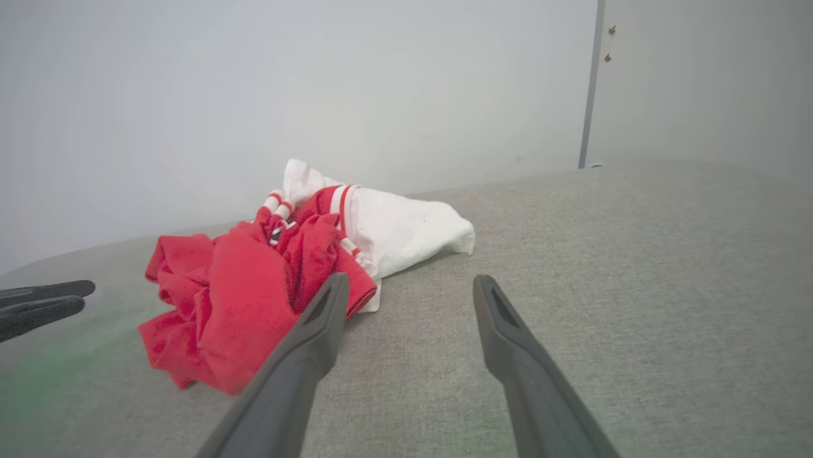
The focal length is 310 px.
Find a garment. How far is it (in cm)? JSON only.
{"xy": [238, 280], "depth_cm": 15.7}
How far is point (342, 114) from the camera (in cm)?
47.1
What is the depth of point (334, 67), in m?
0.436
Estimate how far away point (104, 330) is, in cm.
25.3
